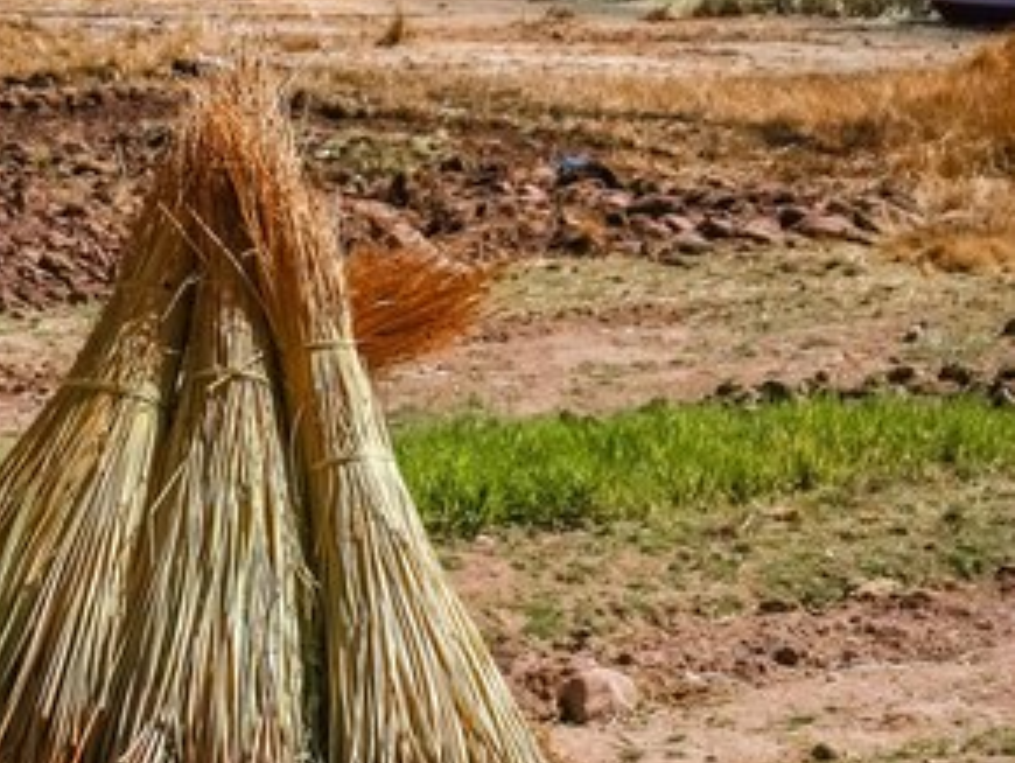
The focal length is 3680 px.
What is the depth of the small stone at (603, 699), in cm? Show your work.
Edge pixels: (555, 698), (640, 698)
Real size ≈ 16.1 cm
Apparent size = 640 − 555 = 85 px
Depth = focal length × real size ÷ apparent size = 3680 × 16.1 ÷ 85 = 697.0 cm
